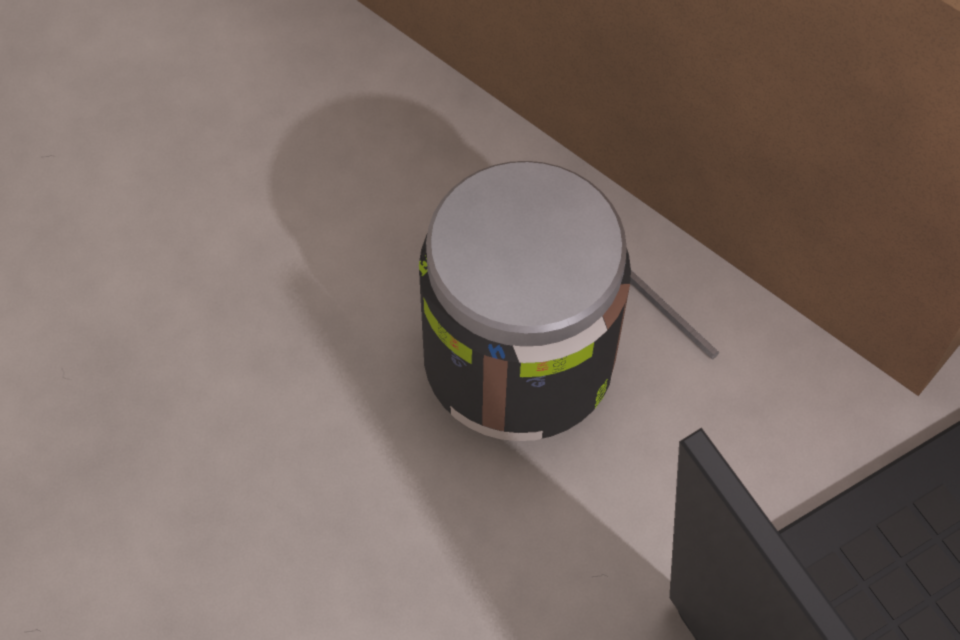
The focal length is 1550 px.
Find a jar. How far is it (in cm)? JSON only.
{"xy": [523, 299], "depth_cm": 58.5}
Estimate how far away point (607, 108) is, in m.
0.689
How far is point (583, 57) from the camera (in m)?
0.673
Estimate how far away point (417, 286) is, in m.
0.703
